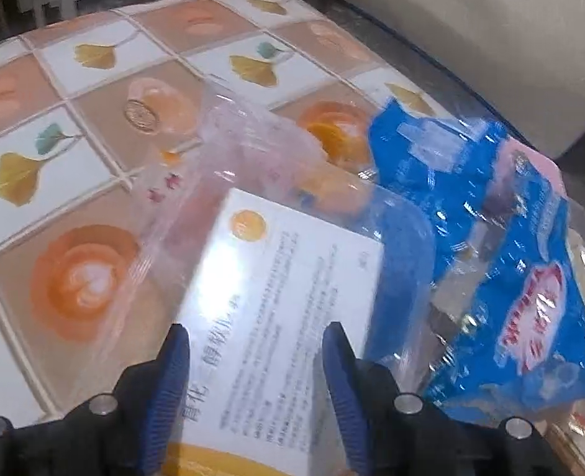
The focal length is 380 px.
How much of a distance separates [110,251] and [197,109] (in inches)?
4.96

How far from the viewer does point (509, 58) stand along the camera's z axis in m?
1.146

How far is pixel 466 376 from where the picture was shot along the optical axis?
5.99 inches

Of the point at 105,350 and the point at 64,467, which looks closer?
the point at 64,467

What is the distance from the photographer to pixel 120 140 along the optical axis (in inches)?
8.94

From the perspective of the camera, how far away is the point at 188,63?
0.936 ft

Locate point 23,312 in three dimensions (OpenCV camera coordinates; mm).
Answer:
(-134, 38, 155)

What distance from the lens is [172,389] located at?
0.093 m

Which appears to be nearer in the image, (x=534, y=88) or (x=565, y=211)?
(x=565, y=211)

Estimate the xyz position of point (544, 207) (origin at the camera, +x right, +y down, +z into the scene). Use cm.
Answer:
(15.7, -1.9, 20.0)

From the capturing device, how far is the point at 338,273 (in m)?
0.145

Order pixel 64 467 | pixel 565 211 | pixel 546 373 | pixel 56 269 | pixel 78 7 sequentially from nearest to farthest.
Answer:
pixel 64 467 < pixel 546 373 < pixel 56 269 < pixel 565 211 < pixel 78 7

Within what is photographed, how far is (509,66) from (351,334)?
4.812ft

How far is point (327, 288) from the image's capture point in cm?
14.2

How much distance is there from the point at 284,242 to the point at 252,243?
1.2 centimetres

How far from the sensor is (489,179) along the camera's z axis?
7.92 inches

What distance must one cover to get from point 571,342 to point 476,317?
0.073 metres

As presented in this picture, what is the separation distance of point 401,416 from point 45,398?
0.506 feet

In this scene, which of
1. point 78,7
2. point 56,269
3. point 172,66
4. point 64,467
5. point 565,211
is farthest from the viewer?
point 78,7

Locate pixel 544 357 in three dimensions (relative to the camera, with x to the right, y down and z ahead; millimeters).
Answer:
(136, 62, 165)

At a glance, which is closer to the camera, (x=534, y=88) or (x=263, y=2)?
(x=263, y=2)

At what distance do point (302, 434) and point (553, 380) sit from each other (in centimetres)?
11.8

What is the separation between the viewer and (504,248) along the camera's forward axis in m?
0.183
